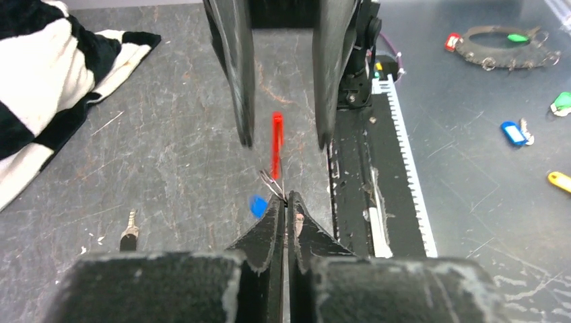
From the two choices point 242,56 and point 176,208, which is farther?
point 176,208

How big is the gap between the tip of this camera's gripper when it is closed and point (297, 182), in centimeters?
29.4

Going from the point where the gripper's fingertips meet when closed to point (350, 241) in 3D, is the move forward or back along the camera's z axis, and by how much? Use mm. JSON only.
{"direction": "forward", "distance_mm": 243}

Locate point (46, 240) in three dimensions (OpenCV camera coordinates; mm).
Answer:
(-349, 112, 413)

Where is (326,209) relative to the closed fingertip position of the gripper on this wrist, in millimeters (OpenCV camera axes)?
(54, 49, 268)

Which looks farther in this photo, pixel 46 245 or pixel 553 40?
pixel 553 40

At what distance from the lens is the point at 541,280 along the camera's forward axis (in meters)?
0.354

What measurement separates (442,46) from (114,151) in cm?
64.9

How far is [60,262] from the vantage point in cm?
39.5

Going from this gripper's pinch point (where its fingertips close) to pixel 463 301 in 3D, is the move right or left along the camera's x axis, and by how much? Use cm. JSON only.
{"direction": "right", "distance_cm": 2.0}

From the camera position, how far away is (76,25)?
1.720ft

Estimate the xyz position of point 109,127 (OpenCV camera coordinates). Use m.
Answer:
(-0.322, -0.062, 0.516)

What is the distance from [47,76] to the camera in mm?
463

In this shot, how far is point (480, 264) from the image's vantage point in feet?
1.205

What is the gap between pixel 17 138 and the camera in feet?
1.471

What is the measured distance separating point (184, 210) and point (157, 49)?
1.295 ft

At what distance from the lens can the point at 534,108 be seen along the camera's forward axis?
49.0 cm

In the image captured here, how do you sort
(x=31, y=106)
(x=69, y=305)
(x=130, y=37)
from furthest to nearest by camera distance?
(x=130, y=37) → (x=31, y=106) → (x=69, y=305)

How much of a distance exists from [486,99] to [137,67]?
0.671m

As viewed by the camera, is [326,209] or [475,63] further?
[475,63]

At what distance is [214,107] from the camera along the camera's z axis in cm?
52.8

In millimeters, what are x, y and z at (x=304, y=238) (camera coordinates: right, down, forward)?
(4, 23, 89)

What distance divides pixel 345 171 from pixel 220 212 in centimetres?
19.7

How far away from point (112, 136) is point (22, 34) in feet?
0.621

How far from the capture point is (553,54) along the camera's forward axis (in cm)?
54.7

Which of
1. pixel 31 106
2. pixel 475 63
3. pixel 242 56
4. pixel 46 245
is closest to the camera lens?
pixel 242 56

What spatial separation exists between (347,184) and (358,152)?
60 mm
